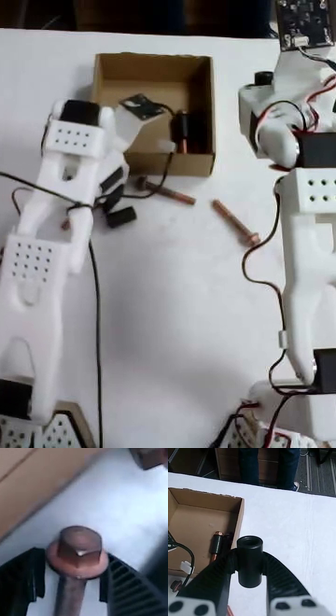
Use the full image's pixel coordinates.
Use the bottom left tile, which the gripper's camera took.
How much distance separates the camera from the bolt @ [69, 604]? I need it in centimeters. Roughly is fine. 13 cm
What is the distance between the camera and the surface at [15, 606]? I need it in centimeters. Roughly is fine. 10 cm
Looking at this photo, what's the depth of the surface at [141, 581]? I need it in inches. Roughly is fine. 5 in
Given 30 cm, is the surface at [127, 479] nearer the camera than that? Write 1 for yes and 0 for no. 1
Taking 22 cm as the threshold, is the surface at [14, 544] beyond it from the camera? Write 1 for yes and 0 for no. 0
